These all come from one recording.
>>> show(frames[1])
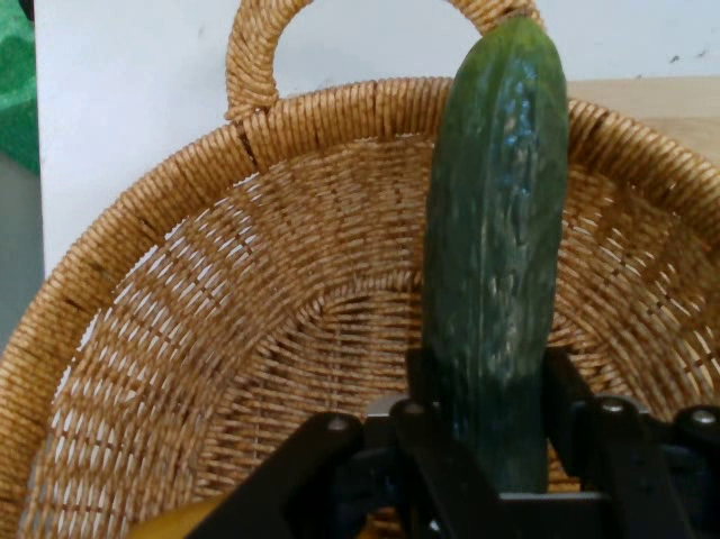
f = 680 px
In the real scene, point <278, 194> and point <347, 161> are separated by 30 millimetres, point to point.
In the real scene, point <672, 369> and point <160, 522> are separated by 173 millimetres, point to point.
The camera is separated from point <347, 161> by 252 millimetres.
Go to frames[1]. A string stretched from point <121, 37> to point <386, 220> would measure 242 millimetres.
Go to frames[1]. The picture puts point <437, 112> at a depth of 231 millimetres.
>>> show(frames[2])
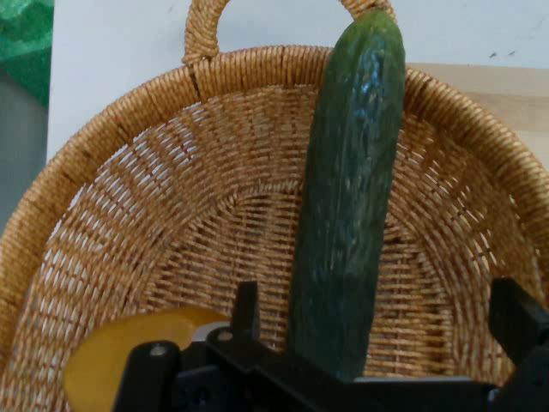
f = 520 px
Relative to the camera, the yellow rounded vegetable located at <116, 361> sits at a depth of 229 millimetres.
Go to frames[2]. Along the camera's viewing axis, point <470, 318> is 255 millimetres out.
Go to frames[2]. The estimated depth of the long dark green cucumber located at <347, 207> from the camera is 218 millimetres.
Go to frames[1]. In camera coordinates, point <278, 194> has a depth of 259 millimetres.
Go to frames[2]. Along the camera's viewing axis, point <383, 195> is 224 millimetres out.
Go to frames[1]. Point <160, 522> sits 211 millimetres from the camera.
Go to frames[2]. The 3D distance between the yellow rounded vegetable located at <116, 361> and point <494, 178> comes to 186 millimetres.
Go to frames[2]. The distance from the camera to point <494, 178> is 233 millimetres.
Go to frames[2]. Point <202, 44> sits 262 millimetres from the camera.
